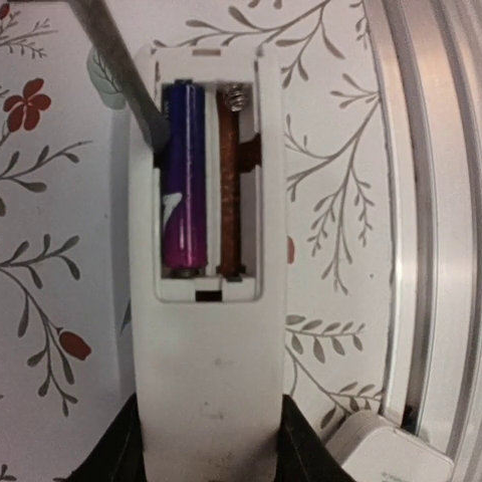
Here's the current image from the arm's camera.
Question: What does the purple-blue battery measure lengthwise?
Answer: 44 mm

